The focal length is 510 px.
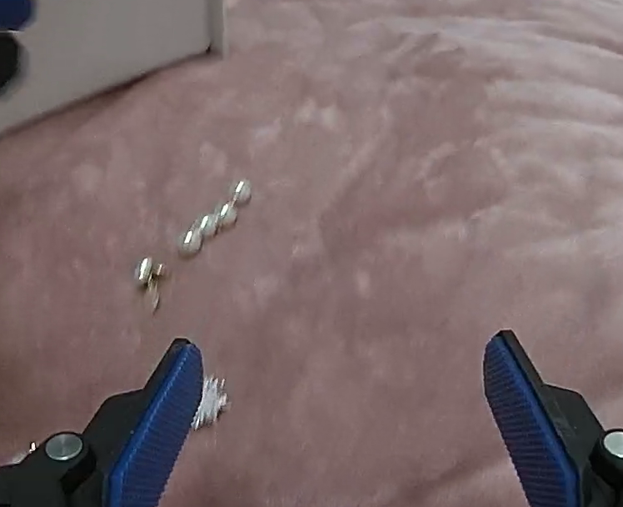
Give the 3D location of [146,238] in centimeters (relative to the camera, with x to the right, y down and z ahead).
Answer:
(-8.4, -0.6, 25.0)

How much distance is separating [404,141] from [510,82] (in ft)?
0.372

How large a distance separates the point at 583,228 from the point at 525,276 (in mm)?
48

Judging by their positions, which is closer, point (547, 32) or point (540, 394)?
point (540, 394)

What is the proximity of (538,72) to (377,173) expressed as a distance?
0.180 m

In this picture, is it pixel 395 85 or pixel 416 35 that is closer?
pixel 395 85

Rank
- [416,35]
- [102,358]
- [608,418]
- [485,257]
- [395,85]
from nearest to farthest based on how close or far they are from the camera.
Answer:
[608,418] → [102,358] → [485,257] → [395,85] → [416,35]

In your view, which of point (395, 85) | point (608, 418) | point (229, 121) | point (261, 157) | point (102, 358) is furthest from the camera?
point (395, 85)

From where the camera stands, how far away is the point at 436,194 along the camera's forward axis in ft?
0.861

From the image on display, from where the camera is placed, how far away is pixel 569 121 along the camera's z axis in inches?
11.84

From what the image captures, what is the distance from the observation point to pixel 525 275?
0.218m

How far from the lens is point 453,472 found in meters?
0.168

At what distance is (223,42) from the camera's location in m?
0.360

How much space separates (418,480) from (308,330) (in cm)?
7.8

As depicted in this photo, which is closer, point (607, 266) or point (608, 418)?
point (608, 418)

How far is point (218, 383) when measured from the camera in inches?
7.88

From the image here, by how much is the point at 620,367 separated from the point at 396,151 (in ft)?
0.563

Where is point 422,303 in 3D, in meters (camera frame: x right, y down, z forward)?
(0.048, 0.022, 0.217)

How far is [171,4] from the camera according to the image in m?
0.322

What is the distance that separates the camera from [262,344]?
0.212m

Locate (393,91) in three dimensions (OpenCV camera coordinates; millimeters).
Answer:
(55, -109, 331)

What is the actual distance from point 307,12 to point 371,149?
8.02 inches

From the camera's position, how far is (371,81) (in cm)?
34.0
